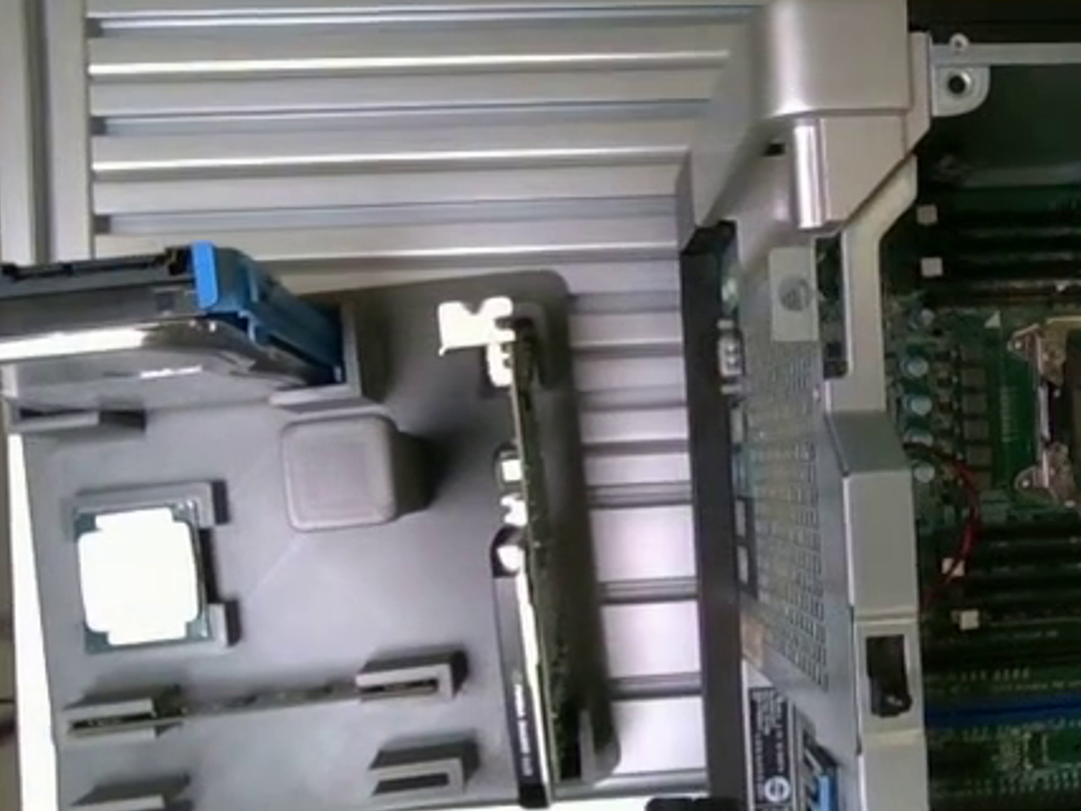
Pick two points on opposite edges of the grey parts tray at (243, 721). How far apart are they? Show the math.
Real size ≈ 21.7 cm
Opposite edges: (41, 587), (586, 532)
Size in the image = √((586 − 41)² + (587 − 532)²) = 548 px
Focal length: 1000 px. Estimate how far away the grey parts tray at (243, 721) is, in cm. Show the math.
Depth = focal length × real size ÷ size in the image = 1000 × 21.7 ÷ 548 = 39.6 cm
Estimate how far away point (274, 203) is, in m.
0.404
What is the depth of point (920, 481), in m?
0.387
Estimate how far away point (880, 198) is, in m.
0.256
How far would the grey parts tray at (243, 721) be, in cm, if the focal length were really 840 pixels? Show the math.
Depth = focal length × real size ÷ size in the image = 840 × 21.7 ÷ 548 = 33.3 cm
